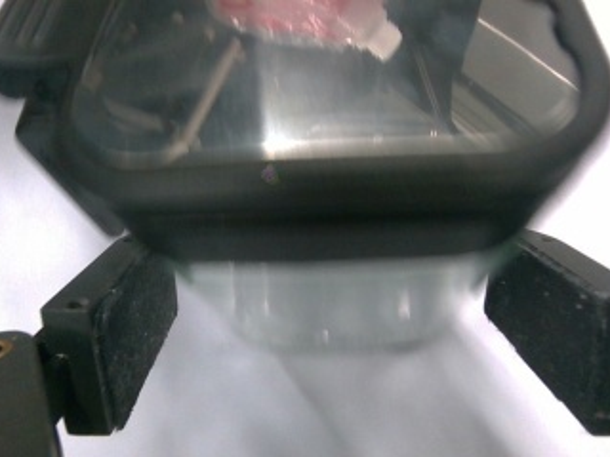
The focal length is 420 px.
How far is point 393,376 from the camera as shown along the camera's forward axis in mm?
119

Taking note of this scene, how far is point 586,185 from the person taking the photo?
0.463ft

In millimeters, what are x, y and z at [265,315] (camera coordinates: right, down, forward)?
(-13, 28, 132)

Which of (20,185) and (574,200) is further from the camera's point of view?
(20,185)

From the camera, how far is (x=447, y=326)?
12.4 centimetres

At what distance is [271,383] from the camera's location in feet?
0.400

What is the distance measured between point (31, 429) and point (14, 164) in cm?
16.8

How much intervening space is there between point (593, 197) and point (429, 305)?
0.223ft

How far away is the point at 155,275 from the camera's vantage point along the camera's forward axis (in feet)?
0.278

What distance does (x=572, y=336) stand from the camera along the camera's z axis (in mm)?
72

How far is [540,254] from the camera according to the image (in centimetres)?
8.0

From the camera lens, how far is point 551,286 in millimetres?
76

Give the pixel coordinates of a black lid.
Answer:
(323,115)

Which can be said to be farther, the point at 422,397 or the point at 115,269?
the point at 422,397

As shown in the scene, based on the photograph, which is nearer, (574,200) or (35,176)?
(574,200)

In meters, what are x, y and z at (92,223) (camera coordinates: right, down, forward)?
(-0.081, -0.002, 0.156)

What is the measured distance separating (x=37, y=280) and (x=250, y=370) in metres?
0.087

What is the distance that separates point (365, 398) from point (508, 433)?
38 millimetres
